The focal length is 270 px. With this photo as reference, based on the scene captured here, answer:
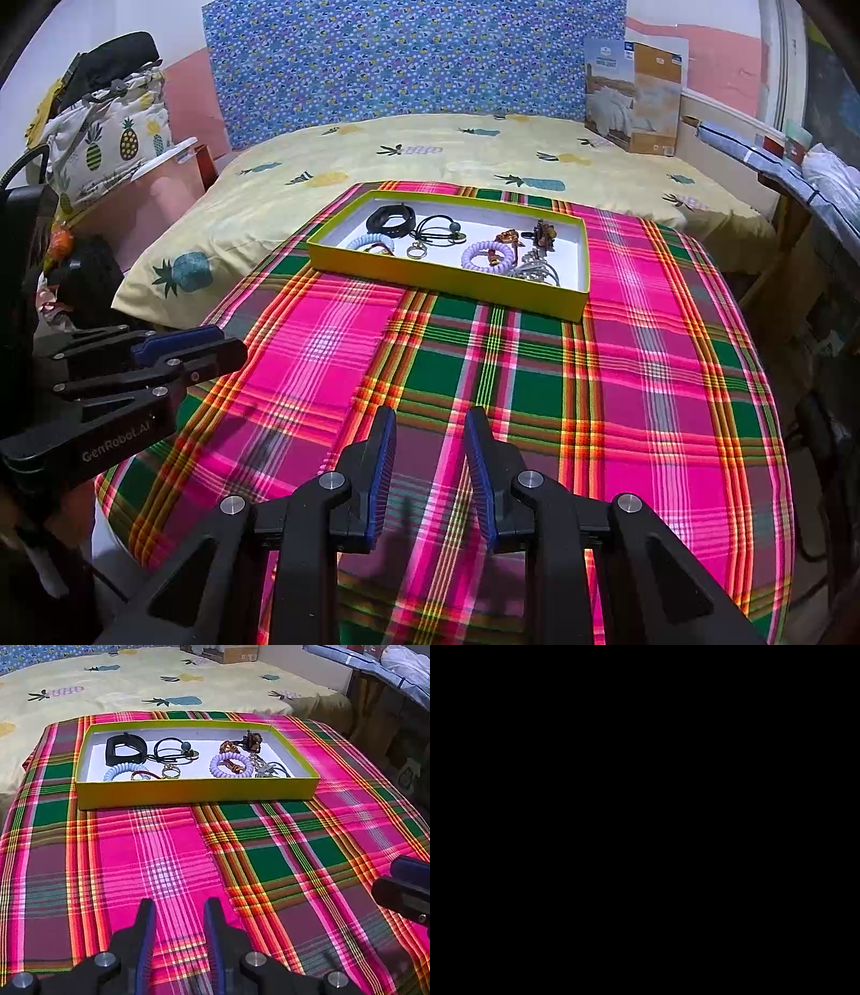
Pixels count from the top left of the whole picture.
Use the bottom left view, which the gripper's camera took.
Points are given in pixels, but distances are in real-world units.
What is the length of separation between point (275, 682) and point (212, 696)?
55.3 cm

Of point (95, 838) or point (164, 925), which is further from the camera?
point (95, 838)

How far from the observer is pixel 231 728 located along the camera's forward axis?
409mm

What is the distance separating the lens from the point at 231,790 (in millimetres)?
292

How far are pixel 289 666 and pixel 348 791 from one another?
4.390 ft

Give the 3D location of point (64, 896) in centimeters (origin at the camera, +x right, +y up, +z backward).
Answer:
(-11.6, -5.9, -18.4)

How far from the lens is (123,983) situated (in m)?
0.06

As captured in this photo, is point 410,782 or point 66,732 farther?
point 410,782

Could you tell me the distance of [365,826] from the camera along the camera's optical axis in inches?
12.71

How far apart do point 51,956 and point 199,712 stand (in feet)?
1.52

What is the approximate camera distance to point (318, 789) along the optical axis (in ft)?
1.19

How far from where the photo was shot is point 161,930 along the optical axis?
184 millimetres

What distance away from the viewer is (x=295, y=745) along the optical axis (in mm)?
459

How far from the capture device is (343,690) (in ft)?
3.97

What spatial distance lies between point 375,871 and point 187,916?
0.21 m

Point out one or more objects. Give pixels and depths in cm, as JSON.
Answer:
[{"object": "yellow tray", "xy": [196, 792], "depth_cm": 28.2}, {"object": "plaid cloth", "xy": [165, 850], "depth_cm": 23.7}]

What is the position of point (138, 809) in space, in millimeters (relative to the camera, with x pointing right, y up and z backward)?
(-78, 11, -273)

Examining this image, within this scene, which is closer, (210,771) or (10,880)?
(10,880)
